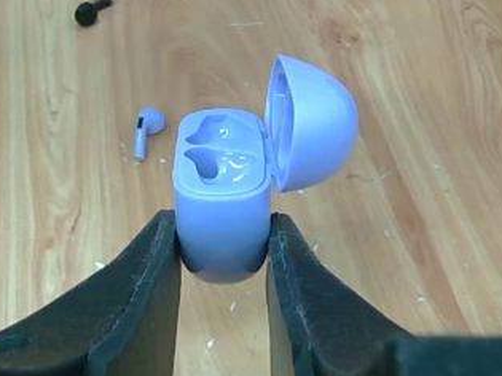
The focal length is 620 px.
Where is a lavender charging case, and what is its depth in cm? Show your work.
Pixel: (230, 155)
Edge pixels: (180, 243), (321, 70)
Span in the image = sqrt((321 - 180)^2 + (243 - 70)^2) = 223 px
Real span ≈ 4.7 cm
Depth = focal length * real span / span in the image = 620 * 4.7 / 223 = 13.1 cm
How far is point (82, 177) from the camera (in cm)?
34.7
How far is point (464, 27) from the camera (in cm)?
43.1
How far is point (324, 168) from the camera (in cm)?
12.7
